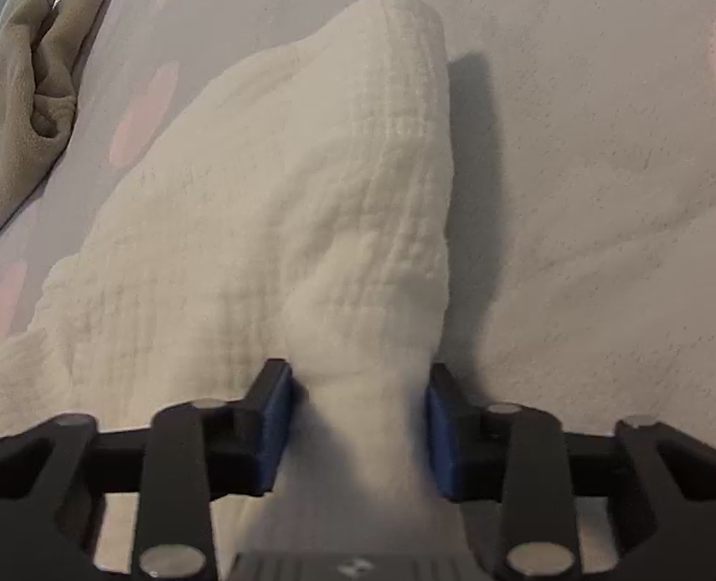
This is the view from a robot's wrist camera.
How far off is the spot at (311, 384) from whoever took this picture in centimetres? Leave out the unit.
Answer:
13.7
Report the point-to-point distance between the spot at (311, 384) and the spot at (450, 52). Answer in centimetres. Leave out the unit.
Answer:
14.0
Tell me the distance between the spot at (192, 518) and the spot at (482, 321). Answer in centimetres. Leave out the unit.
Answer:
11.9
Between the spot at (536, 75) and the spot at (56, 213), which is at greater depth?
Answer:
spot at (56, 213)
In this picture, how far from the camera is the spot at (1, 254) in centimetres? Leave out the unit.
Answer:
46.1
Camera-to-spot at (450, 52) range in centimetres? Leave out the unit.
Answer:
21.5
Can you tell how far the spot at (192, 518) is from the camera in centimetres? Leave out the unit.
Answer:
6.8
